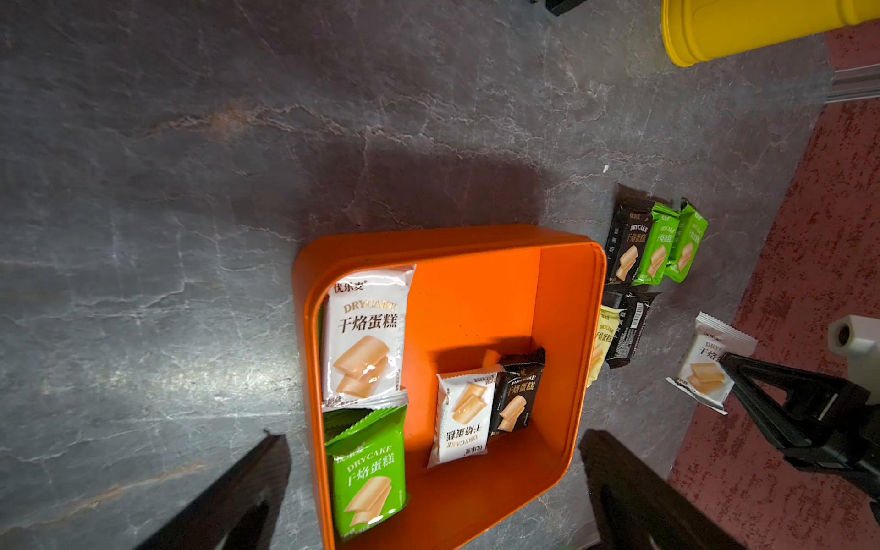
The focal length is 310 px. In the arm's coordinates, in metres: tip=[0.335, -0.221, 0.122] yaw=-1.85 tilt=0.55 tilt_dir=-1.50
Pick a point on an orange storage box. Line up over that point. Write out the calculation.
Orange storage box: pixel (505, 283)
Going straight down, the gripper lands at: (363, 340)
Error right in the picture: about 0.122 m
Error up in the picture: about 0.000 m
Picture right, in the arm's axes = (cos(yaw), sin(yaw)) = (cos(-1.85), sin(-1.85)) = (-0.276, -0.961)
Picture up, in the arm's axes = (-sin(yaw), cos(yaw)) = (0.961, -0.276)
Move = error right * picture right + error up * picture up = 0.122 * (-0.276, -0.961) + 0.000 * (0.961, -0.276) = (-0.034, -0.117) m
Goal = tip + move = (0.335, -0.221) + (-0.034, -0.117) = (0.301, -0.338) m
Distance to move = sqrt((-0.034)^2 + (-0.117)^2) = 0.122 m
Lined up before the move (within 0.02 m)? 0.122 >= 0.02, so no
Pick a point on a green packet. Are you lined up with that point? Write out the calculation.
Green packet: pixel (692, 222)
Going straight down, the gripper lands at: (363, 340)
Error right in the picture: about 0.367 m
Error up in the picture: about 0.029 m
Picture right, in the arm's axes = (cos(yaw), sin(yaw)) = (cos(-1.85), sin(-1.85)) = (-0.276, -0.961)
Picture up, in the arm's axes = (-sin(yaw), cos(yaw)) = (0.961, -0.276)
Move = error right * picture right + error up * picture up = 0.367 * (-0.276, -0.961) + 0.029 * (0.961, -0.276) = (-0.073, -0.361) m
Goal = tip + move = (0.335, -0.221) + (-0.073, -0.361) = (0.262, -0.582) m
Distance to move = sqrt((-0.073)^2 + (-0.361)^2) = 0.368 m
Lined up (within 0.02 m)? 0.368 >= 0.02, so no
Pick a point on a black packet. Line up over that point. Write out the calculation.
Black packet: pixel (518, 381)
Going straight down, the gripper lands at: (363, 340)
Error right in the picture: about 0.124 m
Error up in the picture: about -0.072 m
Picture right, in the arm's axes = (cos(yaw), sin(yaw)) = (cos(-1.85), sin(-1.85)) = (-0.276, -0.961)
Picture up, in the arm's axes = (-sin(yaw), cos(yaw)) = (0.961, -0.276)
Move = error right * picture right + error up * picture up = 0.124 * (-0.276, -0.961) + (-0.072) * (0.961, -0.276) = (-0.103, -0.099) m
Goal = tip + move = (0.335, -0.221) + (-0.103, -0.099) = (0.232, -0.320) m
Distance to move = sqrt((-0.103)^2 + (-0.099)^2) = 0.143 m
Lined up before the move (within 0.02 m)? 0.143 >= 0.02, so no
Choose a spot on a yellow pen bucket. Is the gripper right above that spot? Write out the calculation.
Yellow pen bucket: pixel (710, 29)
Going straight down, the gripper lands at: (363, 340)
Error right in the picture: about 0.280 m
Error up in the picture: about 0.175 m
Picture right, in the arm's axes = (cos(yaw), sin(yaw)) = (cos(-1.85), sin(-1.85)) = (-0.276, -0.961)
Picture up, in the arm's axes = (-sin(yaw), cos(yaw)) = (0.961, -0.276)
Move = error right * picture right + error up * picture up = 0.280 * (-0.276, -0.961) + 0.175 * (0.961, -0.276) = (0.091, -0.317) m
Goal = tip + move = (0.335, -0.221) + (0.091, -0.317) = (0.426, -0.538) m
Distance to move = sqrt(0.091^2 + (-0.317)^2) = 0.330 m
Lined up (within 0.02 m)? 0.330 >= 0.02, so no
